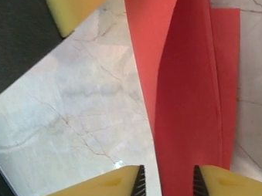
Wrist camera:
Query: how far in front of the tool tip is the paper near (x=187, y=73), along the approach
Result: 0.026 meters
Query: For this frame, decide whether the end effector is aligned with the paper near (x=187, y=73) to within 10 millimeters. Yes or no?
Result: no
